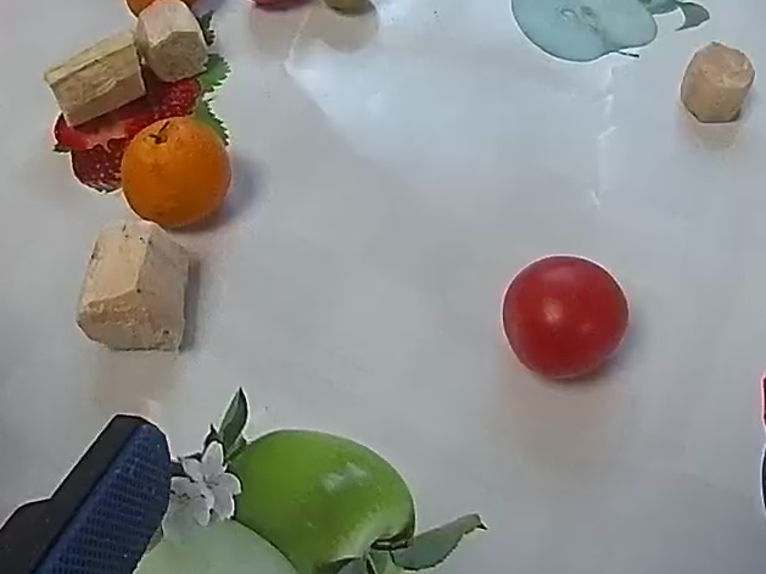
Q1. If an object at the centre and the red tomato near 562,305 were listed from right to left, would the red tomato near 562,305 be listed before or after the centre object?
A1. before

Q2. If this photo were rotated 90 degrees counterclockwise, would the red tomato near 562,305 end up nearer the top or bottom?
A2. top

